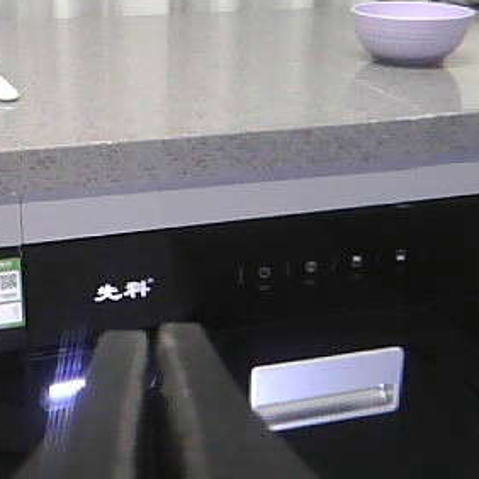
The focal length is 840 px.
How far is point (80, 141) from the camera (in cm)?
68.3
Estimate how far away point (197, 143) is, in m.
0.70
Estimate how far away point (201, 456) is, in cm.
8.3
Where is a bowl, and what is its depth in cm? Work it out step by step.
Position in the image: (408, 33)
Edge pixels: (357, 33), (466, 33)
Size in the image = 466 − 357 = 109 px
Physical size ≈ 11.3 cm
Distance from the camera = focal length × physical size / size in the image = 840 × 11.3 / 109 = 87.1 cm
